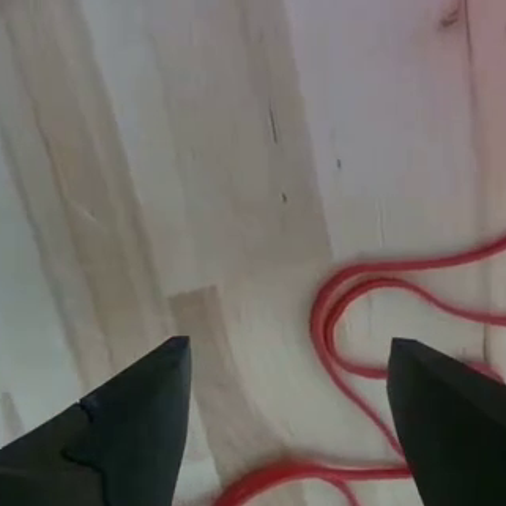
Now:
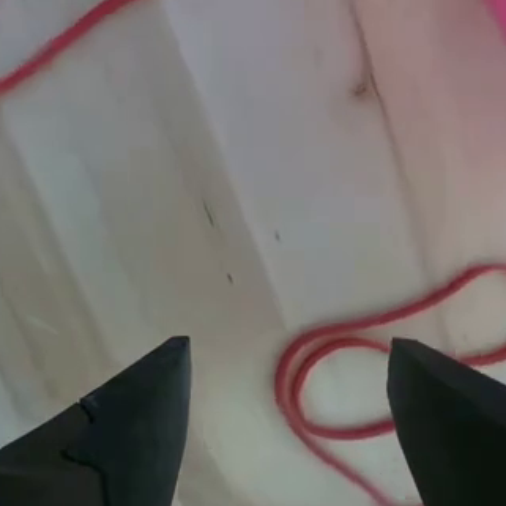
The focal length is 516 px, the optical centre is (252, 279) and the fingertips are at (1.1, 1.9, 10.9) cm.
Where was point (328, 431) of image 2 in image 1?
[355, 367]
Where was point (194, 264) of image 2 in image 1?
[250, 180]
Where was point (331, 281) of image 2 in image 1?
[385, 218]
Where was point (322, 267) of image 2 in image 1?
[378, 202]
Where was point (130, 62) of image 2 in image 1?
out of view
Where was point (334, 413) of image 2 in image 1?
[364, 351]
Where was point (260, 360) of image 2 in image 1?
[300, 286]
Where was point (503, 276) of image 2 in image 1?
out of view
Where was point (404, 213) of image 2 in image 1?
[470, 160]
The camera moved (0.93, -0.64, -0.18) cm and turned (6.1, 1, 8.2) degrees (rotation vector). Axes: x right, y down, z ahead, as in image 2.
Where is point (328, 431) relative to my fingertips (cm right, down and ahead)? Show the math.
Same point in image 1: (355, 367)
Lens distortion: small
Without the rotation = (355, 367) rotated by (-6.1, -1, -8.2) degrees = (364, 409)
Parallax in x = 364 - 328 = 36 px
Pixels from centre = 364 - 252 = 112 px
Depth = (focal length * move right - pixels from centre * move ahead) / parallax = (516 * 0.93 - 112 * (-0.18)) / 36 = (479.88 - (-20.16)) / 36 = 500.04 / 36 = 13.9 cm
Right of the camera = (x - centre x) * depth / focal length = (328 - 252) * 13.9 / 516 = 2.0 cm
Down from the camera = (y - centre y) * depth / focal length = (431 - 279) * 13.9 / 516 = 4.1 cm
Offset = (right, down, depth) - fingertips = (2.0, 4.1, 13.9) - (1.1, 1.9, 10.9) = (0.9, 2.2, 3.0) cm
Between the fingers? no
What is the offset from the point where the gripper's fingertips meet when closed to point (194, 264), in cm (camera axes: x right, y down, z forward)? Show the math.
Same point in image 1: (250, 180)
Lens distortion: small
Without the rotation = (250, 180) rotated by (-6.1, -1, -8.2) degrees = (231, 238)
Parallax in x = 231 - 194 = 37 px
Pixels from centre = 231 - 252 = -21 px
Depth = (focal length * move right - pixels from centre * move ahead) / parallax = (516 * 0.93 - (-21) * (-0.18)) / 37 = (479.88 - 3.78) / 37 = 476.1 / 37 = 12.9 cm
Right of the camera = (x - centre x) * depth / focal length = (194 - 252) * 12.9 / 516 = -1.5 cm
Down from the camera = (y - centre y) * depth / focal length = (264 - 279) * 12.9 / 516 = -0.4 cm
Offset = (right, down, depth) - fingertips = (-1.5, -0.4, 12.9) - (1.1, 1.9, 10.9) = (-2.6, -2.3, 2.0) cm
Between the fingers? no
